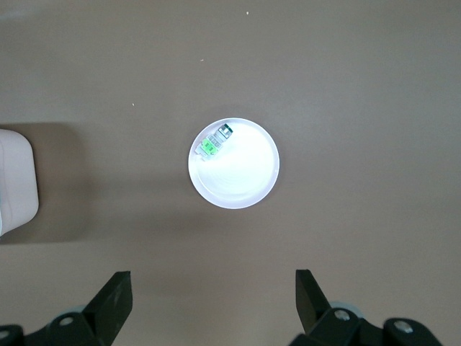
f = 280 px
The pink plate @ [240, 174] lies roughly 42 cm from the fingertips.
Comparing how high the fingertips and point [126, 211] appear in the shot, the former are lower.
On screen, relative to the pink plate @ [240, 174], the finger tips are lower.
